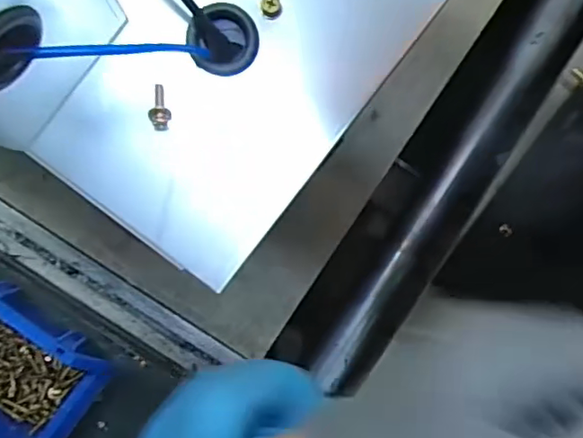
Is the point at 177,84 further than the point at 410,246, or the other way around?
the point at 410,246

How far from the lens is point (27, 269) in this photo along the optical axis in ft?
1.80

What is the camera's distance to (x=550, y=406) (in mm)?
180

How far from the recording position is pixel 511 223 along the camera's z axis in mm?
494

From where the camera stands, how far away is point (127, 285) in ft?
1.85

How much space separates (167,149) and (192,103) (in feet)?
0.09

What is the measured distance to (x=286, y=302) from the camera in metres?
0.57

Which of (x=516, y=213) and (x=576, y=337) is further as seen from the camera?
(x=516, y=213)

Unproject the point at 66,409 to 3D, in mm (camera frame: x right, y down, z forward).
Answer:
(-201, 171, 496)

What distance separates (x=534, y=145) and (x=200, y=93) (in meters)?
0.42

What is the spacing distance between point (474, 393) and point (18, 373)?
45.9cm

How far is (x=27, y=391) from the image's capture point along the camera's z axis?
0.51 m

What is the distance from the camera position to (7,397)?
511mm

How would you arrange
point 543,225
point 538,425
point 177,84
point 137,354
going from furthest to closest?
point 137,354, point 543,225, point 177,84, point 538,425

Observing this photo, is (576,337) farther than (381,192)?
No

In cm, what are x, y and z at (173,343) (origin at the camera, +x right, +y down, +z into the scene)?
(-12.0, 12.7, 56.6)

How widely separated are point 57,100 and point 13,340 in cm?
35.9

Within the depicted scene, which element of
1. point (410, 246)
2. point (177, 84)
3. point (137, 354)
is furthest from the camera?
point (410, 246)

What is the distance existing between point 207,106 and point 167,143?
0.03m

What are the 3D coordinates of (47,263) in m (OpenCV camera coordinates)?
(-0.244, 0.044, 0.556)

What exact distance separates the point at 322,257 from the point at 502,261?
18.1 centimetres

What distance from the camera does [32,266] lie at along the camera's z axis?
0.55 meters

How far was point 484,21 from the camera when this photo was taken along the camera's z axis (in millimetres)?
589
